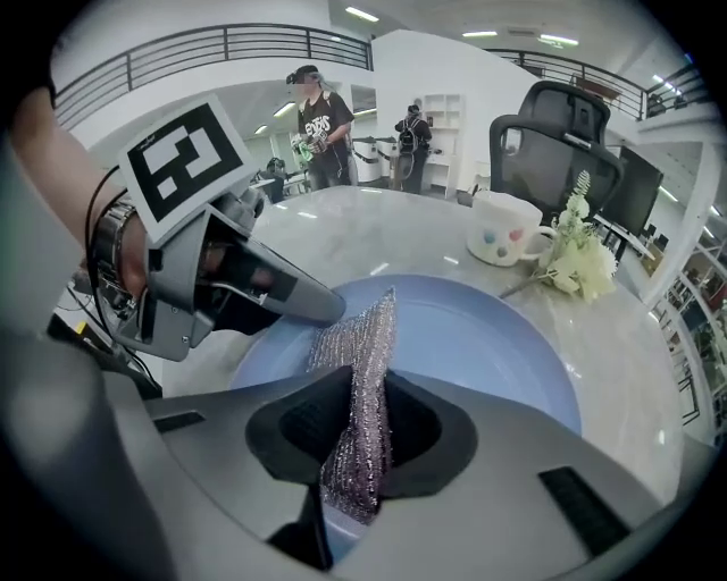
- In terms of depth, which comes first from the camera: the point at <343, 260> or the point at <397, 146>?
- The point at <343, 260>
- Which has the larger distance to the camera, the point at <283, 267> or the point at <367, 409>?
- The point at <283, 267>
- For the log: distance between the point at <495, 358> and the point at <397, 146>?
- About 382.9cm
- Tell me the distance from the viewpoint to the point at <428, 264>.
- About 23.5cm
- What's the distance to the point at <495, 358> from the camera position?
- About 11.8cm
